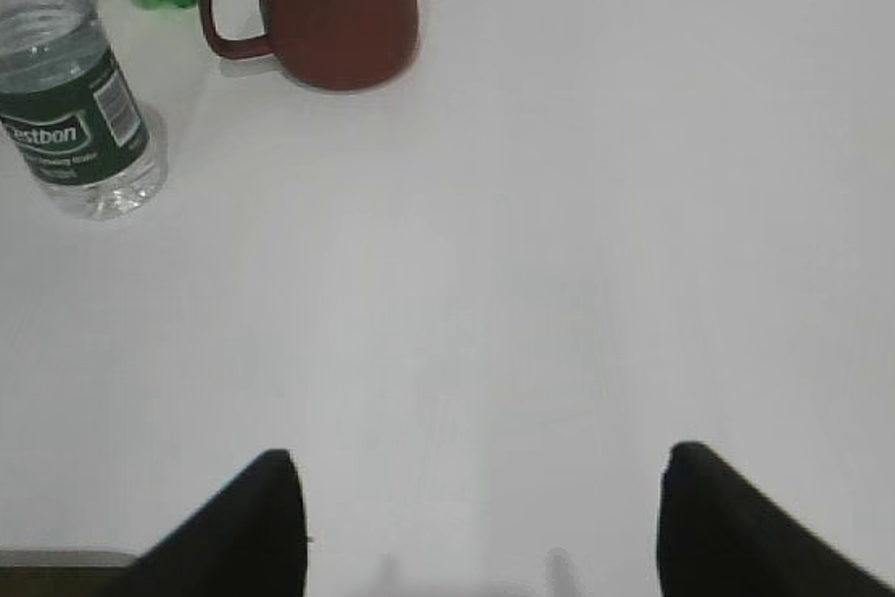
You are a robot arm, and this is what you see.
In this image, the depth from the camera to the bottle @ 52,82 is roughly 32.4 cm.
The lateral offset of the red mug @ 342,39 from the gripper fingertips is 6.8 cm left.
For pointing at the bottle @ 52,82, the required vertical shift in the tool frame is up.
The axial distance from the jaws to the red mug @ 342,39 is 33.7 cm.
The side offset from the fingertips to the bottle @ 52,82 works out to 17.2 cm left.
